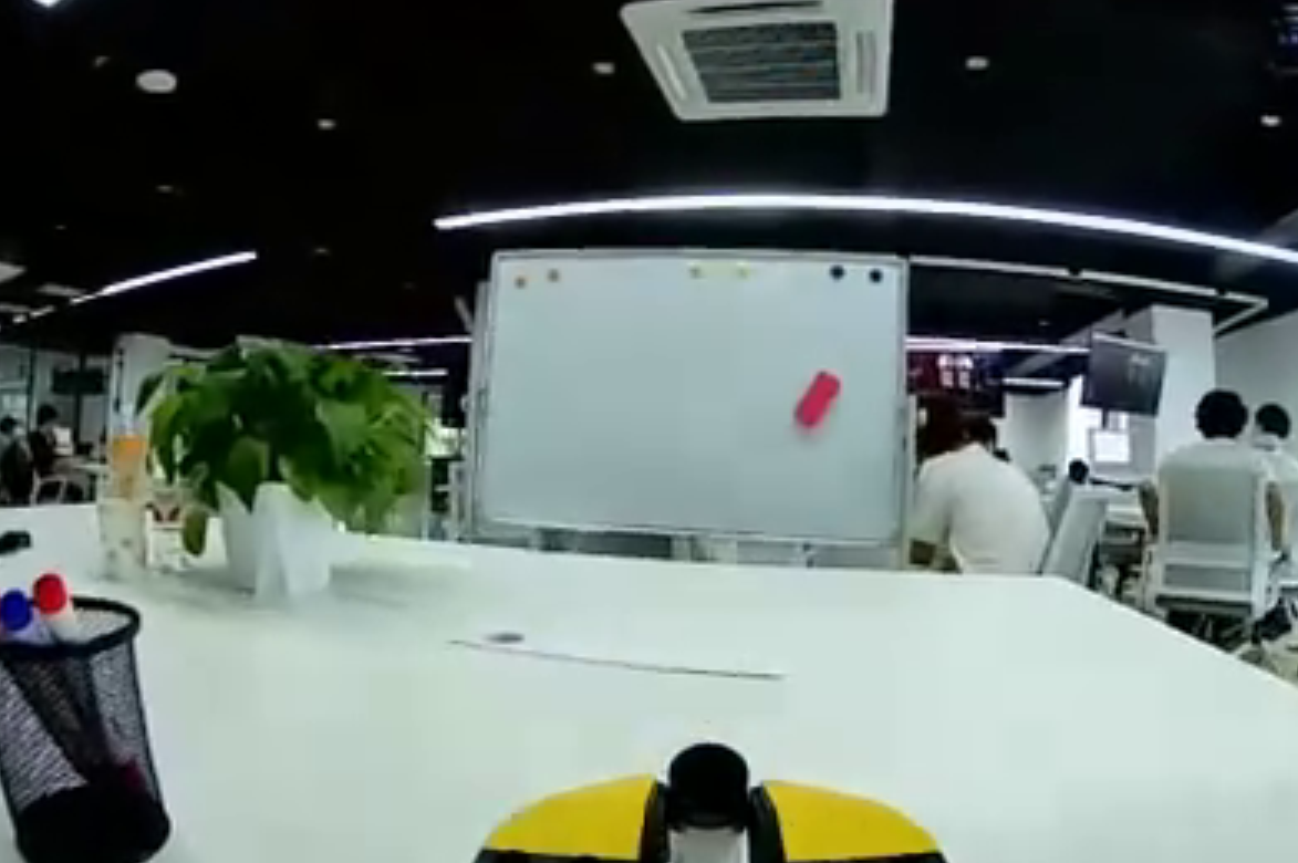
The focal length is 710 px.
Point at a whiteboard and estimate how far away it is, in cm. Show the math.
Pixel: (688, 399)
Edges: (468, 391), (912, 414)
Span in the image = sqrt((912 - 468)**2 + (414 - 391)**2) = 445 px
Actual span ~ 95.0 cm
Distance from the camera = focal length * actual span / span in the image = 710 * 95.0 / 445 = 151.6 cm
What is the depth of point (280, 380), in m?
0.664
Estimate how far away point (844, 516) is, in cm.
139.1
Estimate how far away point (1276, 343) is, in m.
4.210
